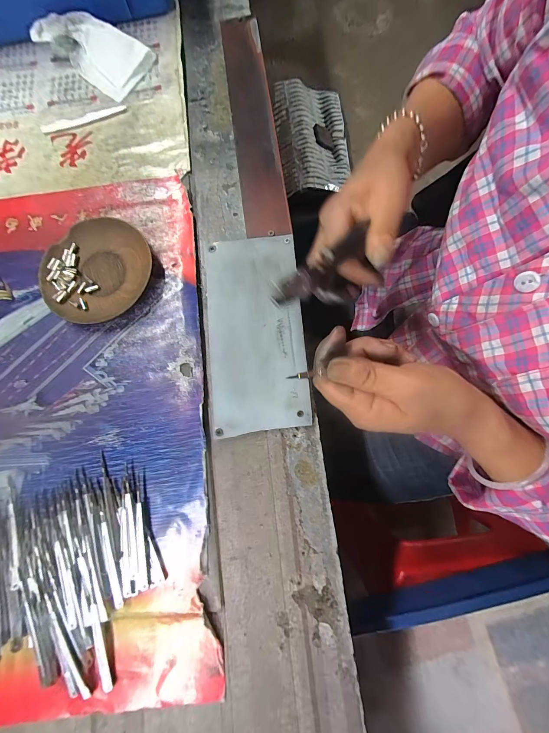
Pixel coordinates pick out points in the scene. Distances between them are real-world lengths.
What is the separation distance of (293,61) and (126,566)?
5.862 ft

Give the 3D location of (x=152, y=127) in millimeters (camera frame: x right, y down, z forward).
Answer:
(-148, -290, 337)

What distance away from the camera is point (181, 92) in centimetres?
34.1

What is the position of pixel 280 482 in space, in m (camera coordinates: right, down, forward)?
(0.005, 0.107, 0.257)

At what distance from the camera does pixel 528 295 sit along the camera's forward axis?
0.658ft

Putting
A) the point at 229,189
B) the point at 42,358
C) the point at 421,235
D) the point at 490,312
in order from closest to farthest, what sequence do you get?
1. the point at 490,312
2. the point at 42,358
3. the point at 229,189
4. the point at 421,235

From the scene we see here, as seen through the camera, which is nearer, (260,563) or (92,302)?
(260,563)

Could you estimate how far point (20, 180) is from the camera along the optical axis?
0.324 metres

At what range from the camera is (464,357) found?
251 mm

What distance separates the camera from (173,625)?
235 mm

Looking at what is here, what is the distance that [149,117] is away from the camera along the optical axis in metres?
0.339

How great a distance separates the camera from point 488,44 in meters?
0.253

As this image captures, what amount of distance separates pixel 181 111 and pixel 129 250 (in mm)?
192

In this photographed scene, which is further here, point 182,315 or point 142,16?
point 142,16

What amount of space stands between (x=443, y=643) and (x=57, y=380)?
1.848 ft

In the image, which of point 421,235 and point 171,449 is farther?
point 421,235

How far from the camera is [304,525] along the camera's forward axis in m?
0.249

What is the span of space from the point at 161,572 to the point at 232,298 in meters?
0.258

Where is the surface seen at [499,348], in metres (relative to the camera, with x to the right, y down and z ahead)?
(0.177, -0.014, 0.218)

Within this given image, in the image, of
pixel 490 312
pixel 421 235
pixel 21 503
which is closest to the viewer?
pixel 490 312

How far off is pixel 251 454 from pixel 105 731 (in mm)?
242

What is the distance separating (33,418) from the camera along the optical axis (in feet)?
0.901

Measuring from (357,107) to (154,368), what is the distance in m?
1.389
